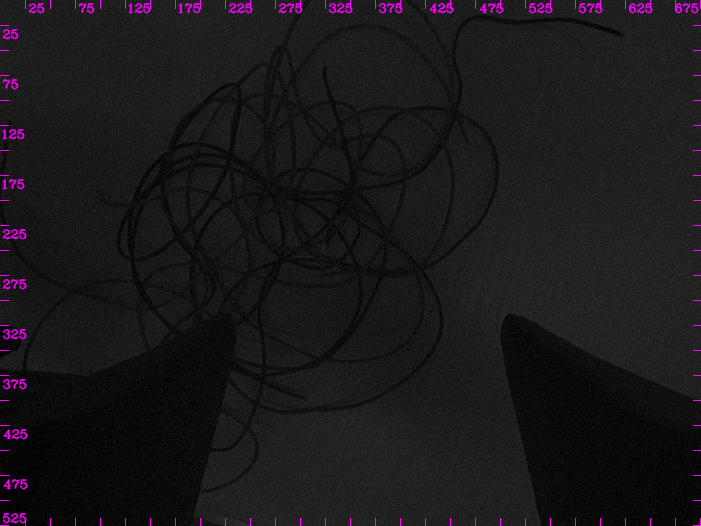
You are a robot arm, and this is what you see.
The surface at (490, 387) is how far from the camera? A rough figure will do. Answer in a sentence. The surface at (490, 387) sits about 24 cm away.
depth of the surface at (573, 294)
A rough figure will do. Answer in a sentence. It's roughly 24 cm from the lens.
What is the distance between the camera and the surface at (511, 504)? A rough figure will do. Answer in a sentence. I'd estimate 24 cm.
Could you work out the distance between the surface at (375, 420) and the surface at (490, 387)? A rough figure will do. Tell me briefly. About 6 cm.
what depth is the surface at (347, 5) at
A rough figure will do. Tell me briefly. About 24 cm.
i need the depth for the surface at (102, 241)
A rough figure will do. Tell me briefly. 25 cm or so.
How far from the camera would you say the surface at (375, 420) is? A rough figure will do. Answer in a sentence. It's 25 cm away.
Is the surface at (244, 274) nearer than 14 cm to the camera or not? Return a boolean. false
